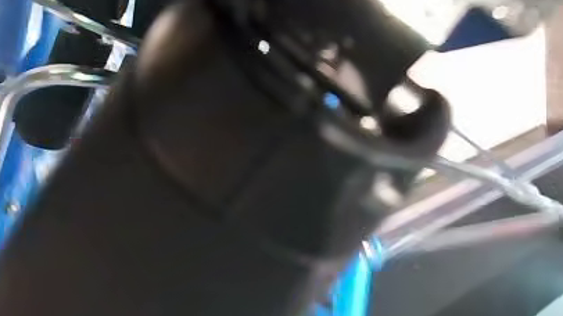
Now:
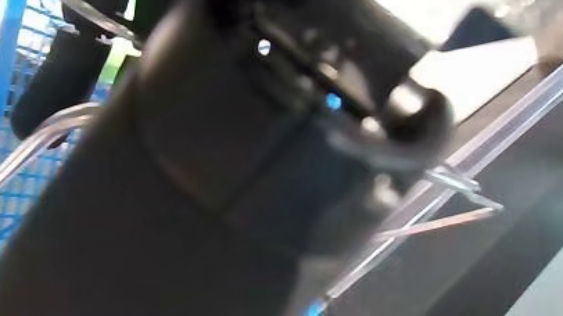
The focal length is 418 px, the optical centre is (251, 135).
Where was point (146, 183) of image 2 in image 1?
on the gripper
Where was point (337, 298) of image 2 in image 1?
hidden
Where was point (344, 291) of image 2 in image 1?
hidden
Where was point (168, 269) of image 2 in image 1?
on the gripper
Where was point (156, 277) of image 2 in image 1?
on the gripper
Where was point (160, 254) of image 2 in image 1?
on the gripper
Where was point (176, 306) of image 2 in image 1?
on the gripper
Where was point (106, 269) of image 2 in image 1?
on the gripper
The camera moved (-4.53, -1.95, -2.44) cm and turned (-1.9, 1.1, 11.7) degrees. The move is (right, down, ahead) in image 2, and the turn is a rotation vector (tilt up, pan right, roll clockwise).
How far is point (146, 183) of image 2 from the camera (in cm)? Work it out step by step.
Same point in image 1: it moves with the camera, so can't triangulate
Depth ≈ 5.2 cm
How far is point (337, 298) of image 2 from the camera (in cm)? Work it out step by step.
Same point in image 1: hidden, so can't triangulate
Depth ≈ 57.5 cm
